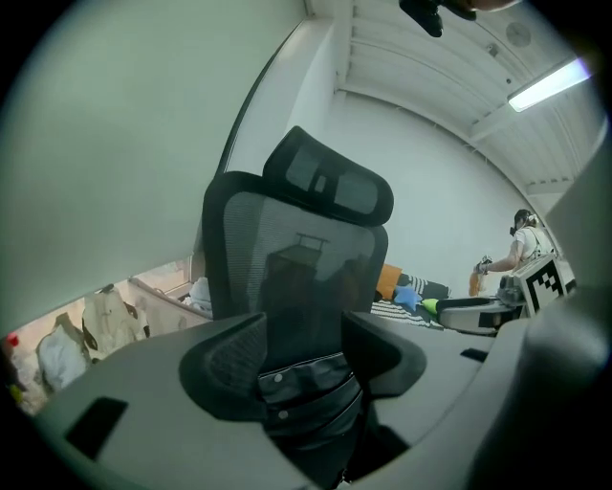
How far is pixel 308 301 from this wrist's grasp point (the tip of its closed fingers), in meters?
0.255

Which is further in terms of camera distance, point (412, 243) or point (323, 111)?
point (412, 243)

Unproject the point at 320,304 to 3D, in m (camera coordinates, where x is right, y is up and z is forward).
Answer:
(0.039, -0.160, 0.364)

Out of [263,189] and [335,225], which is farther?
[335,225]

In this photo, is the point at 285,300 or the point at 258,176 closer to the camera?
the point at 258,176

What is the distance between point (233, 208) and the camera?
0.859 feet

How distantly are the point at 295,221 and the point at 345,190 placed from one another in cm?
17.2

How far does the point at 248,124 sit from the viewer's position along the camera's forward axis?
57.1cm

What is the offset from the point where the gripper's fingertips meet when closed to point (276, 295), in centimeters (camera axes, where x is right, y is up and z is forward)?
(-7.4, -6.1, 20.2)

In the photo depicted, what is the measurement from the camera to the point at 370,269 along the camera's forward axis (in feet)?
1.505

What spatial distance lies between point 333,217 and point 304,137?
213 mm

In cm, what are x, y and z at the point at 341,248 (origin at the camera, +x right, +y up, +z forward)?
(10.2, -1.1, 40.5)

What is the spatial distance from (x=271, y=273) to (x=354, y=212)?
0.923 feet

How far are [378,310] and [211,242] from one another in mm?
1508

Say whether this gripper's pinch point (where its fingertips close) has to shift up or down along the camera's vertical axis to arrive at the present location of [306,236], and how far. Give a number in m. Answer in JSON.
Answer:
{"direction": "up", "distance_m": 0.072}

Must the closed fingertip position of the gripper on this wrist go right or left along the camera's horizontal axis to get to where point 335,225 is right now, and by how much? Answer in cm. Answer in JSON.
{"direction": "right", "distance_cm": 7.2}

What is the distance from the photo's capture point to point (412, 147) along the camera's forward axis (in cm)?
145.0

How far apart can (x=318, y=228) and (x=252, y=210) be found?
16.8cm

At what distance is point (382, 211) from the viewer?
395 millimetres

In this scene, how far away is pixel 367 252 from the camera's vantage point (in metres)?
0.454

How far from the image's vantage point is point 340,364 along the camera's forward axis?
32.7cm

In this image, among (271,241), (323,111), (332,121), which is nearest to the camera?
(271,241)

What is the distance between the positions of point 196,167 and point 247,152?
0.798 feet

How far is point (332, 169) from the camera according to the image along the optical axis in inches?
13.88

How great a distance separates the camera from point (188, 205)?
55.2 centimetres

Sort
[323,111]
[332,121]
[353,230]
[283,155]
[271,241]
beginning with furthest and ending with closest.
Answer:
[332,121]
[323,111]
[353,230]
[271,241]
[283,155]

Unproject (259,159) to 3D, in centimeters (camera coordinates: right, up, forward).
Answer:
(-21.4, 39.2, 59.3)
